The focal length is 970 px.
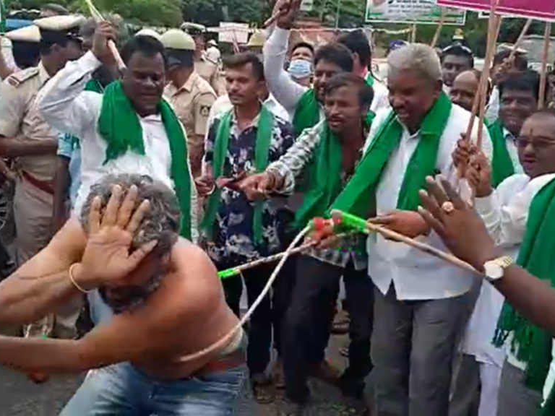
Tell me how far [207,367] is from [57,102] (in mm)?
2183

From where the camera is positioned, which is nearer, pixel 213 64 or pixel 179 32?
pixel 179 32

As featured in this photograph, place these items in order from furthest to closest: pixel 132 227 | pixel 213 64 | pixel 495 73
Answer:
pixel 213 64 > pixel 495 73 > pixel 132 227

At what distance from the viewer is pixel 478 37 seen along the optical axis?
19674 mm

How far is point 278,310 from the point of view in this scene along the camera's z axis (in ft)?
17.7

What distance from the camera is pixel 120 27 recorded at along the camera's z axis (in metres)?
6.78

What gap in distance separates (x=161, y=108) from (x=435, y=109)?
139 cm

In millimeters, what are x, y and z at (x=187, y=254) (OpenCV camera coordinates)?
(-261, 135, 2804)

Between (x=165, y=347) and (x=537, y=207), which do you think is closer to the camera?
(x=165, y=347)

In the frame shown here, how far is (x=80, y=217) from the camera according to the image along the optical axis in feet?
8.88

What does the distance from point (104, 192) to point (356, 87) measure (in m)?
2.44

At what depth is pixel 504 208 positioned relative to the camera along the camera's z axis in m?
3.85

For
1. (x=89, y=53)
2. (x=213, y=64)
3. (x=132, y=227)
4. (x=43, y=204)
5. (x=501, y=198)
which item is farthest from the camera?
(x=213, y=64)

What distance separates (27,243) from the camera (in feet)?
18.8

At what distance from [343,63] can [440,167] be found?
1.64 meters

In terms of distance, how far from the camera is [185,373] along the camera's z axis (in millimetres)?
2803

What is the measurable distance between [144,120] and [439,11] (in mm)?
4000

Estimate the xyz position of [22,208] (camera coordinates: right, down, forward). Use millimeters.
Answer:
(-1521, 2, 5746)

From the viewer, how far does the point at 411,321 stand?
4181 millimetres

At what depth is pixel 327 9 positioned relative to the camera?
28.4 metres

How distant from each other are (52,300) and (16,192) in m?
3.42

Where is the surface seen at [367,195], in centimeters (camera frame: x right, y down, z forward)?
(39, -5, 422)

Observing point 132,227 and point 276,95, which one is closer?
point 132,227
